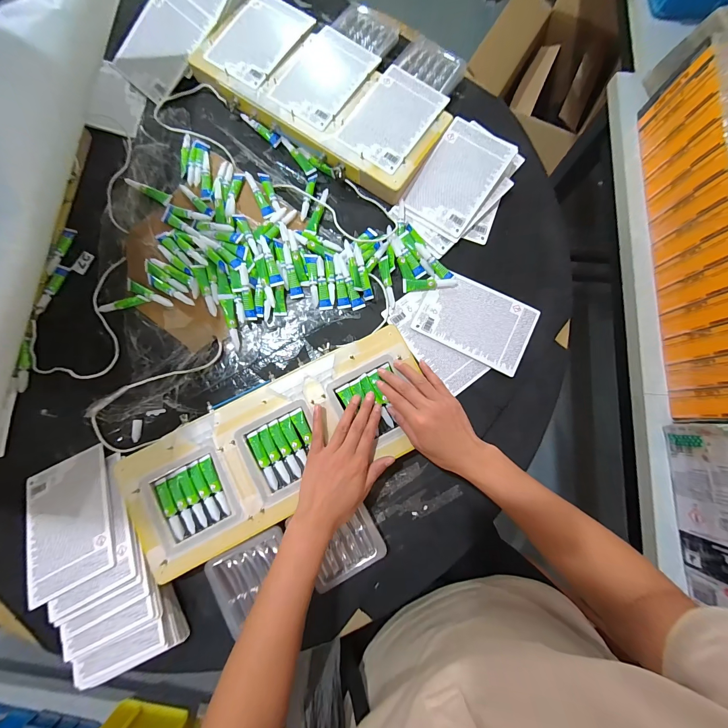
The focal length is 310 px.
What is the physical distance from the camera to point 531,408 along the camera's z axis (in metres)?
0.464

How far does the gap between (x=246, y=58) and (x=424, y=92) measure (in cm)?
29.7

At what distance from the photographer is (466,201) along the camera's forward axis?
49.6 cm

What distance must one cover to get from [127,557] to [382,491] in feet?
1.095

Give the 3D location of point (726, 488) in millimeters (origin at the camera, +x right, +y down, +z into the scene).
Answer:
(435, 150, 376)

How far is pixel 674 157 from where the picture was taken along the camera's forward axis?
474 millimetres

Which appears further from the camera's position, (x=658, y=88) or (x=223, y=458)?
(x=658, y=88)

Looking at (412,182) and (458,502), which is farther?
(412,182)

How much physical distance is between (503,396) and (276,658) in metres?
0.409

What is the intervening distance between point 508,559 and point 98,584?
53.6cm

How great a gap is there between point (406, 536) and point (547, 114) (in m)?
1.498

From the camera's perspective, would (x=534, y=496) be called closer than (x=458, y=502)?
Yes

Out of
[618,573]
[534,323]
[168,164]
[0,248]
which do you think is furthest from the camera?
[168,164]

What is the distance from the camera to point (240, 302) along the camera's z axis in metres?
0.470

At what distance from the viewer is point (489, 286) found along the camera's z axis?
0.497 m

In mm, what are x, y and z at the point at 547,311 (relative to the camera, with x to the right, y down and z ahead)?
(284, -81, 484)

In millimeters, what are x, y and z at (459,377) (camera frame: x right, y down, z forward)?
(144, 20, 470)

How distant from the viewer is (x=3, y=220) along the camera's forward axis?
1.116 ft

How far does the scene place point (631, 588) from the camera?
293 millimetres

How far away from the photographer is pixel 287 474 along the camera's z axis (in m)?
0.420

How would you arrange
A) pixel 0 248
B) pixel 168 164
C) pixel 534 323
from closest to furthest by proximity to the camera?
pixel 0 248
pixel 534 323
pixel 168 164

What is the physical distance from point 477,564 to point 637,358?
0.393 meters

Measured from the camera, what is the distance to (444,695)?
23.6 cm
